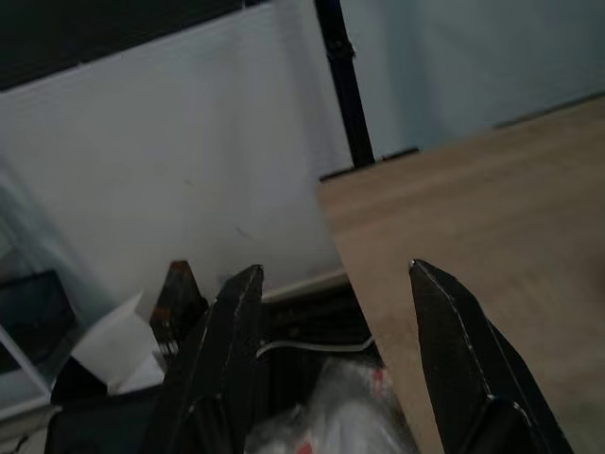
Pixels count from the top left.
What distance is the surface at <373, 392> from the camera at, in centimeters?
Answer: The camera is 88.4 cm from the surface at <373, 392>.
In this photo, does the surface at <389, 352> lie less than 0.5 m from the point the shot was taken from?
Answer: yes
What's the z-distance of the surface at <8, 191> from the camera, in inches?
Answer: The surface at <8, 191> sits about 42.1 in away.
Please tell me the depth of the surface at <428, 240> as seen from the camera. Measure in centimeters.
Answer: Its depth is about 40.6 cm.
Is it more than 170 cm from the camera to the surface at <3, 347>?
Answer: no
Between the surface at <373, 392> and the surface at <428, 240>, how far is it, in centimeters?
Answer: roughly 60.6 cm
